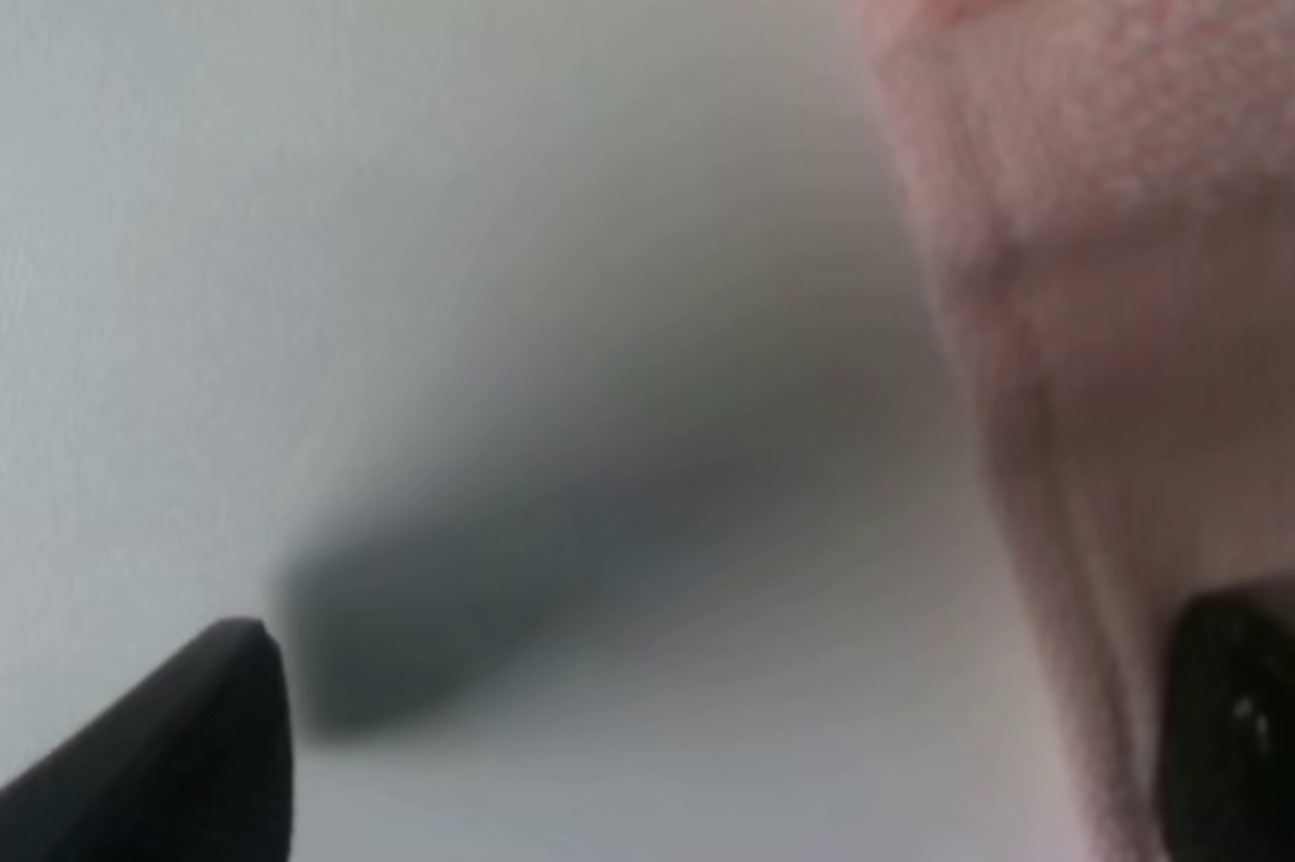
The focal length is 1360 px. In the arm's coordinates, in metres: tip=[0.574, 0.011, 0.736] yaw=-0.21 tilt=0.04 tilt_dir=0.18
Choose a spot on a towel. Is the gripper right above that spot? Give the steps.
Towel: pixel (1107, 120)
Going straight down, the gripper lands at: (708, 650)
Gap right in the picture ≈ 0.030 m
Gap up in the picture ≈ 0.049 m
Picture right, in the arm's axes = (cos(yaw), sin(yaw)) = (cos(-0.21), sin(-0.21)) = (0.978, -0.208)
Picture up, in the arm's axes = (-sin(yaw), cos(yaw)) = (0.208, 0.978)
Move = gap right × picture right + gap up × picture up = 0.030 × (0.978, -0.208) + 0.049 × (0.208, 0.978) = (0.040, 0.042) m
Goal = tip + move = (0.574, 0.011) + (0.040, 0.042) = (0.614, 0.053) m
Distance to move = √(0.040² + 0.042²) = 0.058 m
Lined up (within 0.02 m)? 0.058 ≥ 0.02, so no
